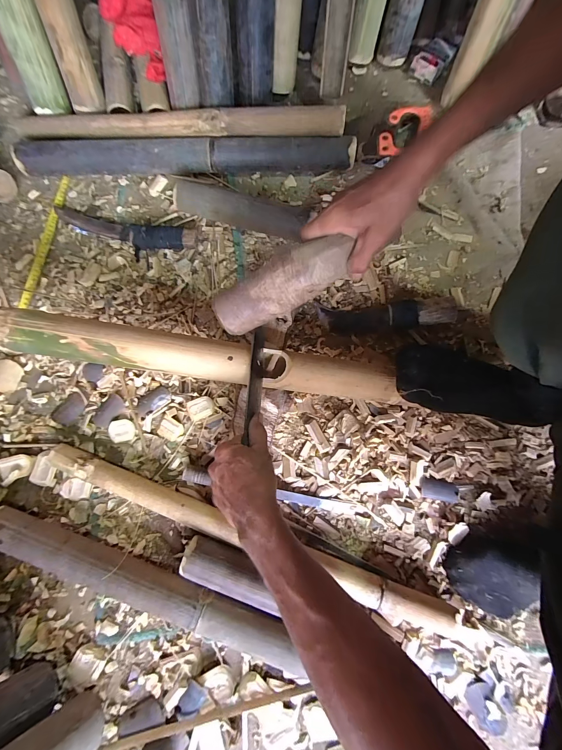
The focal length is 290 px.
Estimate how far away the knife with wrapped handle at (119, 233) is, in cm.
57.7
